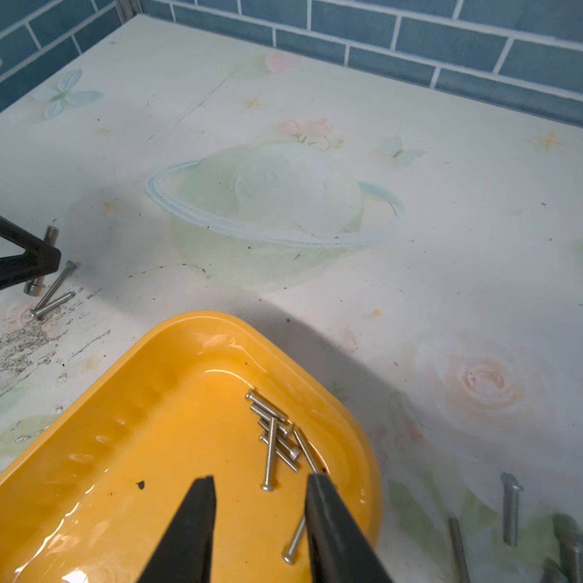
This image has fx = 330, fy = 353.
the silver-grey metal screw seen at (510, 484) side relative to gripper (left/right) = right
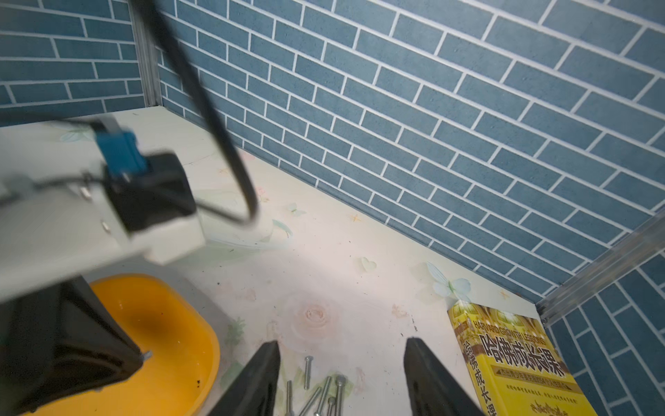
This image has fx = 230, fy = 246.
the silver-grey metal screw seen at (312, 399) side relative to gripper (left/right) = left
